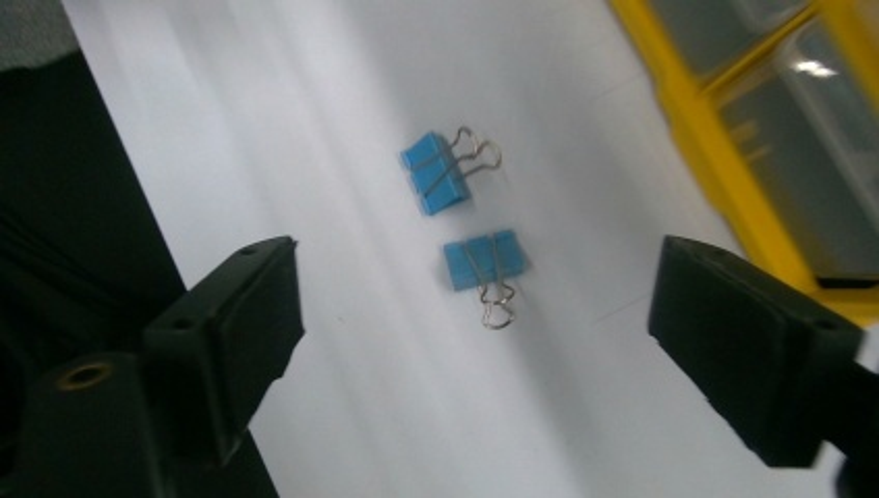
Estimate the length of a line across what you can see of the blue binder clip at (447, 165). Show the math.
Actual size ≈ 5.5 cm
Edges: (412, 182), (493, 144)
Size in the image = √((493 - 412)² + (182 - 144)²) = 89 px
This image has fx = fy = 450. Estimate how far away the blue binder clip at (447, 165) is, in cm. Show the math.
Depth = focal length × actual size / size in the image = 450 × 5.5 / 89 = 27.8 cm
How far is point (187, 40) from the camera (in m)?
0.29
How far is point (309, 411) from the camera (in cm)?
26.3
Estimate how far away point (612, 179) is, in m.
0.27
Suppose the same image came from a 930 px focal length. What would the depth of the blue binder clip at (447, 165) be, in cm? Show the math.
Depth = focal length × actual size / size in the image = 930 × 5.5 / 89 = 57.5 cm
